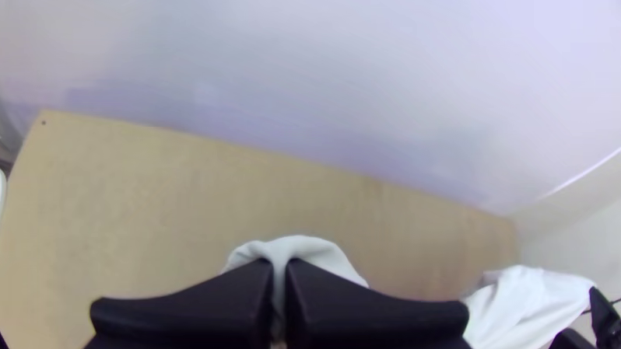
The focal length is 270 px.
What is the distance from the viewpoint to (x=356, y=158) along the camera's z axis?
62.3 centimetres

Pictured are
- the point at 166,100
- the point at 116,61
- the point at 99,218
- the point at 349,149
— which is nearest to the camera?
the point at 99,218

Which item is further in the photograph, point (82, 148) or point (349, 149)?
point (349, 149)

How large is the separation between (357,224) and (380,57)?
10.49 inches

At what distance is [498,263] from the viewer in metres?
0.556

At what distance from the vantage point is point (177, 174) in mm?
330

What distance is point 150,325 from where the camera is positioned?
3.3cm

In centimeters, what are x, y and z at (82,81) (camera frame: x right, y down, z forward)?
(-45.3, -20.5, 37.4)

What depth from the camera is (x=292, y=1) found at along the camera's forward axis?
309mm

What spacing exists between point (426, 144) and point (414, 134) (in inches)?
2.16

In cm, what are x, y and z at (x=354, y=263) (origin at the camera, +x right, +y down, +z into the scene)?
(6.8, 13.2, 38.2)

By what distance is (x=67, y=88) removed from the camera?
1.241 ft

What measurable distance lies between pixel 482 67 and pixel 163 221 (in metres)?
0.551

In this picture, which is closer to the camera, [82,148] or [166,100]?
[82,148]

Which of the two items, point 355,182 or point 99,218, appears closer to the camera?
point 99,218

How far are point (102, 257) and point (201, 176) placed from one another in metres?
0.175

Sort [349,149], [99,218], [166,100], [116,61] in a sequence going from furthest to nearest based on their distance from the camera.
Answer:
[349,149] → [166,100] → [116,61] → [99,218]

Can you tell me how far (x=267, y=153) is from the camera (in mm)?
406

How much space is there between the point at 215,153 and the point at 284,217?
13.6cm

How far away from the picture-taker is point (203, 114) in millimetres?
494

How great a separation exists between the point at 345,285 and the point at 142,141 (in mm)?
370

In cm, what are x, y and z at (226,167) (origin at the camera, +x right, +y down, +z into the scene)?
(-11.9, -1.1, 36.7)

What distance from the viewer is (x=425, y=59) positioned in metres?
0.380
